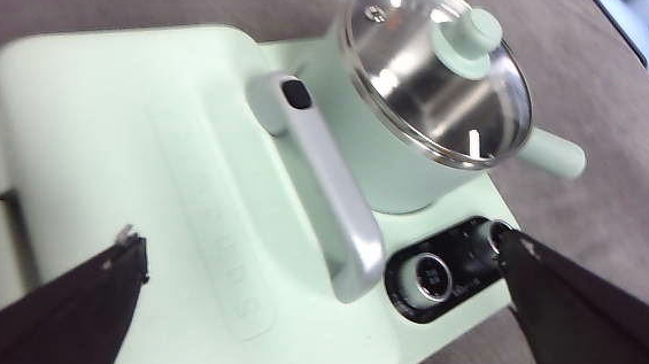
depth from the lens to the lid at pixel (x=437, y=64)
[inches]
Approximately 13.3 inches
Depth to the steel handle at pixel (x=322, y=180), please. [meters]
Approximately 0.287 meters
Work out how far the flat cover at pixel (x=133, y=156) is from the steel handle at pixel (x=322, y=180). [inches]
Approximately 4.0 inches
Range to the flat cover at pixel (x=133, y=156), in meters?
Approximately 0.282 meters
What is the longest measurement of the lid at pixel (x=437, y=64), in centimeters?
Approximately 14.9 centimeters
